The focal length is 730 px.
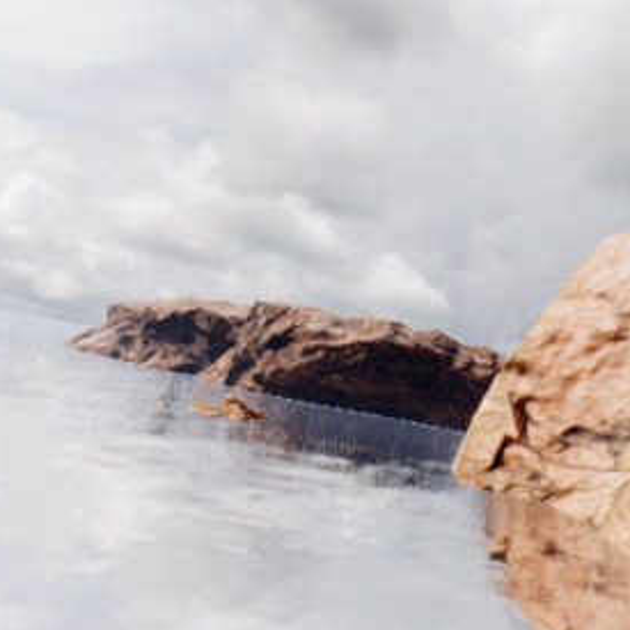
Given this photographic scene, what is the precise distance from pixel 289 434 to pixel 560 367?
27.3m

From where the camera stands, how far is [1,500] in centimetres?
3335

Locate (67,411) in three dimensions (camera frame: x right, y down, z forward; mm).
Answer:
(-19995, 7443, 64059)

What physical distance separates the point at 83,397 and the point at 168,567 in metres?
50.9

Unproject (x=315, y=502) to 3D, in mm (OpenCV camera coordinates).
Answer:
(257, 10387, 43728)

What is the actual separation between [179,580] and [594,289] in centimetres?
5927

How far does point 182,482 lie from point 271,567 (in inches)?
561

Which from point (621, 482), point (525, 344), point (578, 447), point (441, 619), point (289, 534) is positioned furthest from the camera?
point (525, 344)

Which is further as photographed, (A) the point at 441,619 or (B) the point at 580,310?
(B) the point at 580,310

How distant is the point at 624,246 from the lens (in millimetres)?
76028

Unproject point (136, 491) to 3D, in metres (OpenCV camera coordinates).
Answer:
(-8.68, 8.51, 39.11)

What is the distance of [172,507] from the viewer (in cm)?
3693

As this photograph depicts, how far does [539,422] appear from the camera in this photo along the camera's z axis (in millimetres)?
69074

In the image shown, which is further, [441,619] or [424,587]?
[424,587]

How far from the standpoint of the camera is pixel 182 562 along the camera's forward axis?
2894cm

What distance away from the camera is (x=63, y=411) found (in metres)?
63.6

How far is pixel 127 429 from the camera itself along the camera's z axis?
59521 mm

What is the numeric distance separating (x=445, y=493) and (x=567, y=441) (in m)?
18.6

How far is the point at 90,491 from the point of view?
37.5 metres

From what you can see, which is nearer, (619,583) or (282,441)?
(619,583)

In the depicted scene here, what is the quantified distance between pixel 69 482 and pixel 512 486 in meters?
36.0

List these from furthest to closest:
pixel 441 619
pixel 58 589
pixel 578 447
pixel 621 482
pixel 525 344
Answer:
1. pixel 525 344
2. pixel 578 447
3. pixel 621 482
4. pixel 441 619
5. pixel 58 589

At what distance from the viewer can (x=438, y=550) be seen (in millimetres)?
37049
